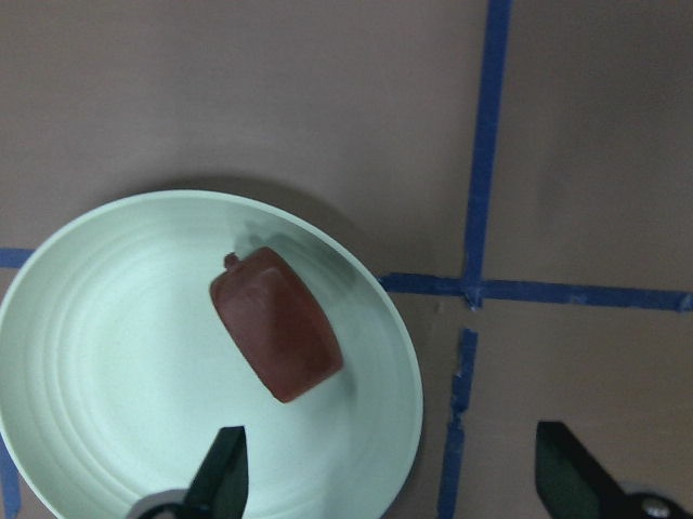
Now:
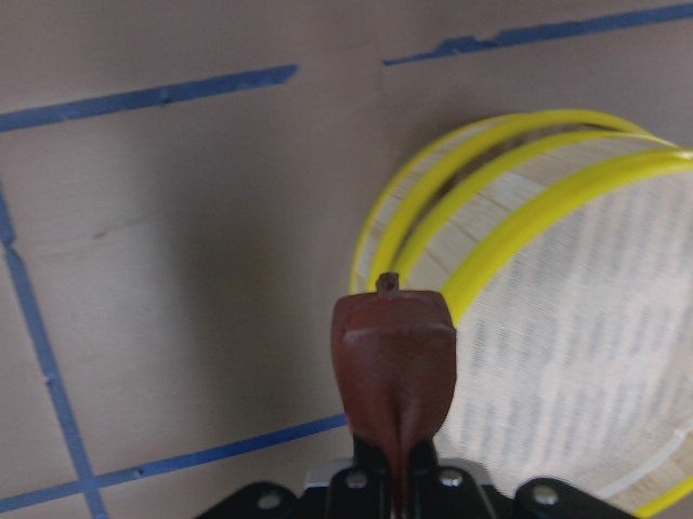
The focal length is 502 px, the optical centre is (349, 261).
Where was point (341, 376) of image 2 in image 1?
moved
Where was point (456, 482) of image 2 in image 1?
on the gripper
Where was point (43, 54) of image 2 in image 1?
[577, 233]
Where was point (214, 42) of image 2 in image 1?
out of view
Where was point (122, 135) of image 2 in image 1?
[618, 335]
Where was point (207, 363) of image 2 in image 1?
out of view
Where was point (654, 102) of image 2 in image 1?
out of view
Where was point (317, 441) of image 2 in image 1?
out of view
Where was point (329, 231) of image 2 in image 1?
out of view
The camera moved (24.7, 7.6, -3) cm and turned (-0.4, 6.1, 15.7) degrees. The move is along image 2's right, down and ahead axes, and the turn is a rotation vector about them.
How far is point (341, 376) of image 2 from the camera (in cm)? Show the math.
Match in image 1: it moved, so can't triangulate
Depth ≈ 14.0 cm
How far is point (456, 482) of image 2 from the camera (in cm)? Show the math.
Match in image 1: it moves with the camera, so can't triangulate
Depth ≈ 11.1 cm
